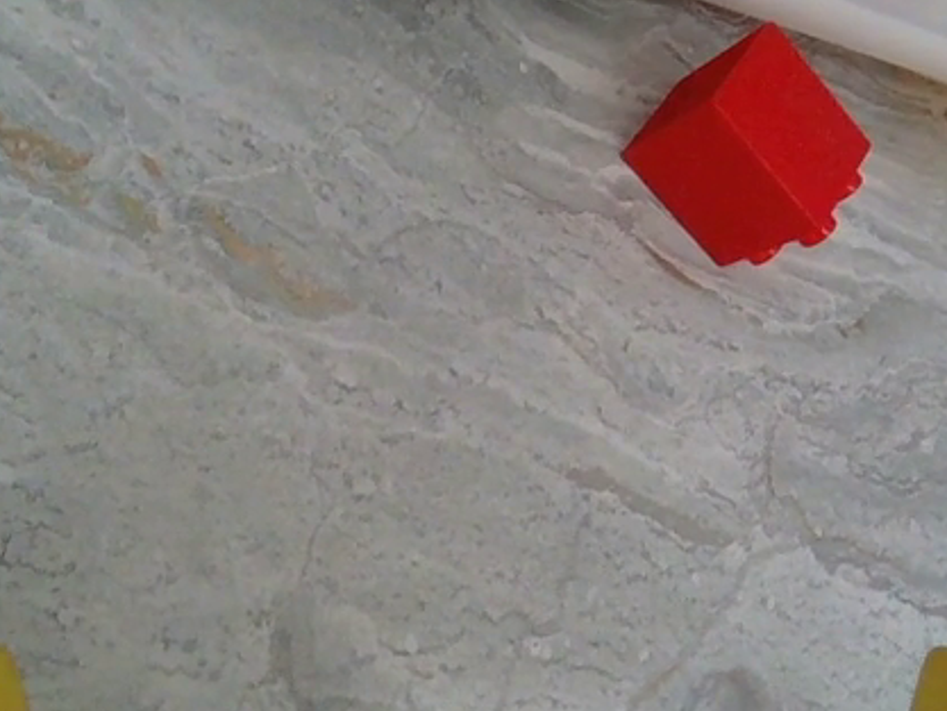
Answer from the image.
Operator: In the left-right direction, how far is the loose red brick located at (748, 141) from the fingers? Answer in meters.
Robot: Right by 0.060 meters
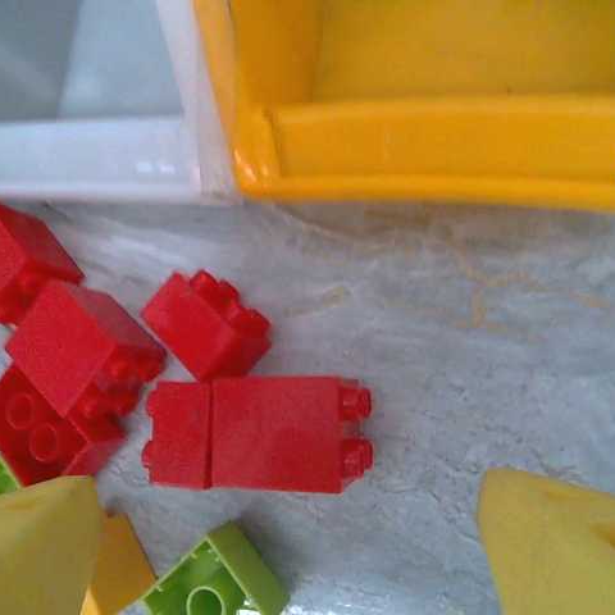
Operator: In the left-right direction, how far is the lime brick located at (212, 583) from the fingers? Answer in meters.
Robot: Left by 0.023 meters
